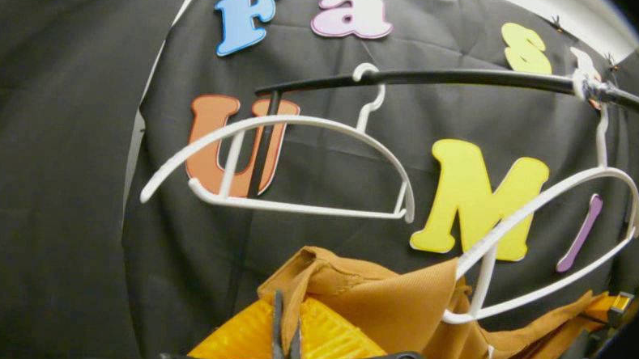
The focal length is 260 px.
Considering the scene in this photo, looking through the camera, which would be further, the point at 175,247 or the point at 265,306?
the point at 175,247

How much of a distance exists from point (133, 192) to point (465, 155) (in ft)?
2.936

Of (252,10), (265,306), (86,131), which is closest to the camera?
(265,306)

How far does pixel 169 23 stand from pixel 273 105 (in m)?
0.612

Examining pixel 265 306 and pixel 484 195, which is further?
pixel 484 195

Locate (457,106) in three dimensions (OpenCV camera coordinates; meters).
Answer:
(0.333, -0.195, 0.534)

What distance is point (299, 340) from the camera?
3.35 inches

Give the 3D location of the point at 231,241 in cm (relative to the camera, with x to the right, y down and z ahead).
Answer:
(-22.7, 18.5, 62.9)

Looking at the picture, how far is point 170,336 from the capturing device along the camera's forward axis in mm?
648

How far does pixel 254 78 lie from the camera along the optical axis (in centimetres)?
62.2

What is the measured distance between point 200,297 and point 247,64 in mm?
780

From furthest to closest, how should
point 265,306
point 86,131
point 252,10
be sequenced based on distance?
1. point 252,10
2. point 86,131
3. point 265,306

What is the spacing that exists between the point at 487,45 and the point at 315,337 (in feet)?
2.674

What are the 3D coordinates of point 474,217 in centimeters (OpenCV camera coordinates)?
(35.2, 9.6, 50.5)

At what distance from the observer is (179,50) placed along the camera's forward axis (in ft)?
2.016

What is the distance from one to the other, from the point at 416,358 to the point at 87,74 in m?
0.822

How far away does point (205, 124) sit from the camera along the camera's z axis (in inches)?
24.68

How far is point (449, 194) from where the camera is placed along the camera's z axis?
52.1 centimetres

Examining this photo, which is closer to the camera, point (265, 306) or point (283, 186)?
point (265, 306)

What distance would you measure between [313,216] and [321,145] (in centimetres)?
18.8

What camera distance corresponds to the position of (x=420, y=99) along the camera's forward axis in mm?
556

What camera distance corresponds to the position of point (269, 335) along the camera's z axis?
0.089 m

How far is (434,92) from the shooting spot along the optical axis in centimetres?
54.9
